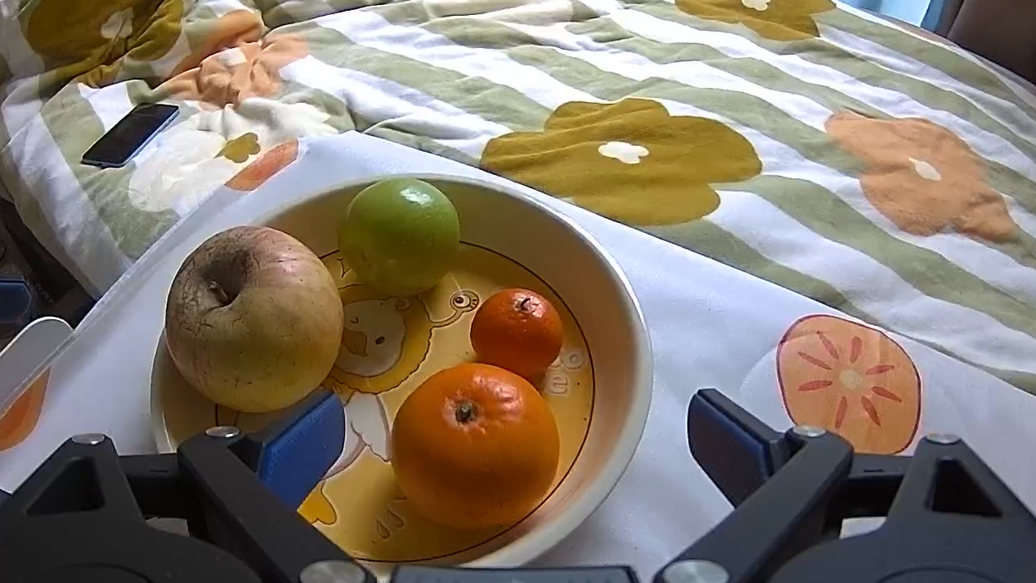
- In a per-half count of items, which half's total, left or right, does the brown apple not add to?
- Right.
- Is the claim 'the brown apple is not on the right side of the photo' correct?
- Yes.
